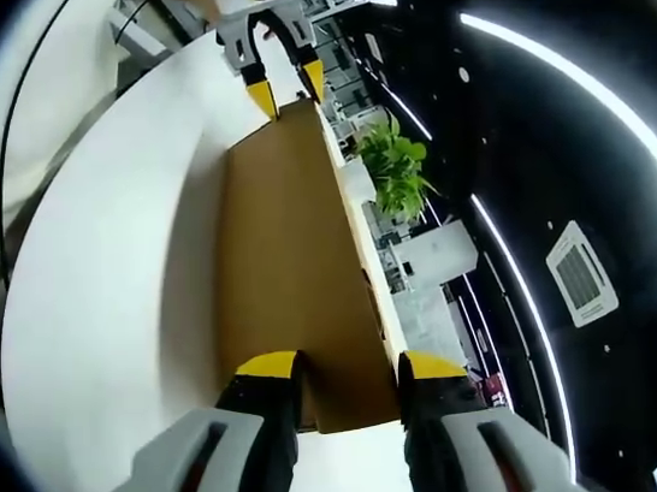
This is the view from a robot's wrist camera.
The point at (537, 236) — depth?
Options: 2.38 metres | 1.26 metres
2.38 metres
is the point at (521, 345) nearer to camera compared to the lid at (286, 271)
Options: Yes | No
No
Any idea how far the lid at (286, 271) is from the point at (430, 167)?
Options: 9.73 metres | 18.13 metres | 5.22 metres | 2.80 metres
5.22 metres
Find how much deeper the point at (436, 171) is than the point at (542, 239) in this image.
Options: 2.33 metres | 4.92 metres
2.33 metres
